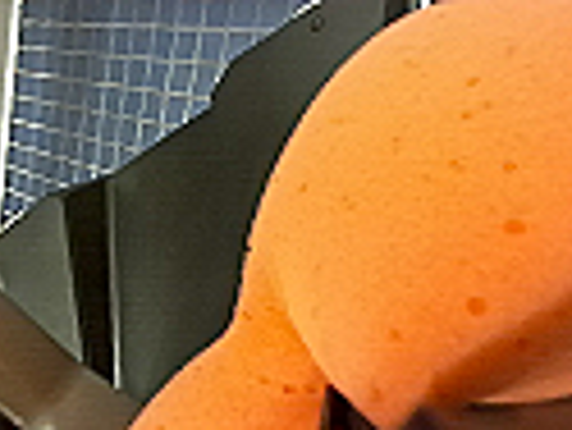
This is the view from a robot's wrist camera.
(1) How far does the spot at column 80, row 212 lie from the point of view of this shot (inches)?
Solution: 15.1 in
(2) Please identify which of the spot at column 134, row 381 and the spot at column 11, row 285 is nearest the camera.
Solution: the spot at column 134, row 381
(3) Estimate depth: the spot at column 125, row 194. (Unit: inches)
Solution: 15.3 in
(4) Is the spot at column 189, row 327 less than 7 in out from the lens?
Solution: no
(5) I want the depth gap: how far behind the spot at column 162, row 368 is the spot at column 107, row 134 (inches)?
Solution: 16.2 in
